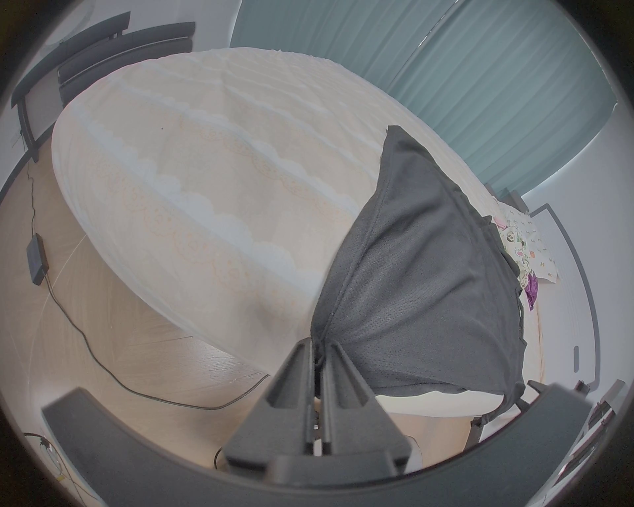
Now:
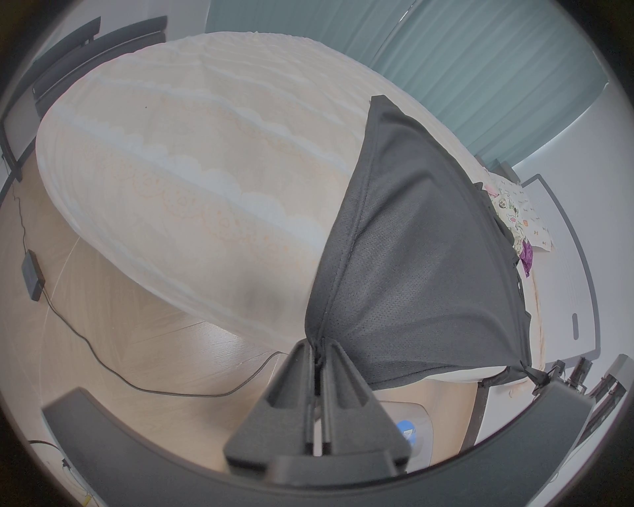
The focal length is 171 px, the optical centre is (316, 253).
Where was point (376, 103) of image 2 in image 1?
[392, 132]
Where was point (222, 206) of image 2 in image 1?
[233, 256]
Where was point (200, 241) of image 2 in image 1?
[210, 289]
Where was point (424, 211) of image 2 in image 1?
[431, 258]
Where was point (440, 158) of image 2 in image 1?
[452, 195]
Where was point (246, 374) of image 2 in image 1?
[239, 391]
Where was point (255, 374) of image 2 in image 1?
[248, 392]
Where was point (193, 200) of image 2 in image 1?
[204, 246]
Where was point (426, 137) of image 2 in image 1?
[439, 173]
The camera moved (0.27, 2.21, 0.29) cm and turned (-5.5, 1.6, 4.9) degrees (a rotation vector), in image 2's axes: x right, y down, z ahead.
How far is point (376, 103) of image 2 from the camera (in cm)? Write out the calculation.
Same point in image 1: (392, 132)
Lens distortion: too large to triangulate
Estimated depth ~ 23.5 cm
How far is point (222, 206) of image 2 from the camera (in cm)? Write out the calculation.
Same point in image 1: (233, 256)
Lens distortion: too large to triangulate
Estimated depth ~ 8.3 cm
